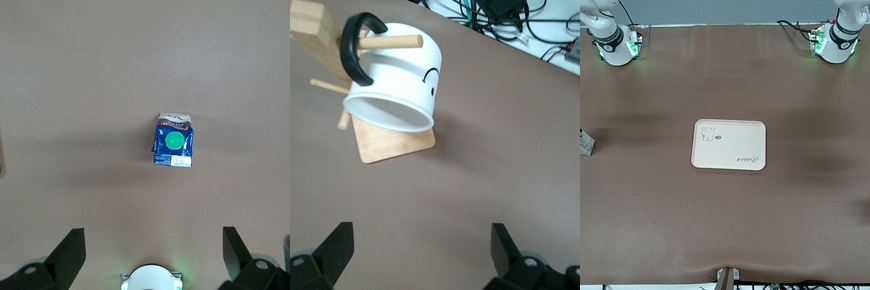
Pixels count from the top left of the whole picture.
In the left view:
[INFO] the milk at (x=174, y=147) position wrt fingertips: right by 2.2 cm, up by 2.7 cm and forward by 26.4 cm
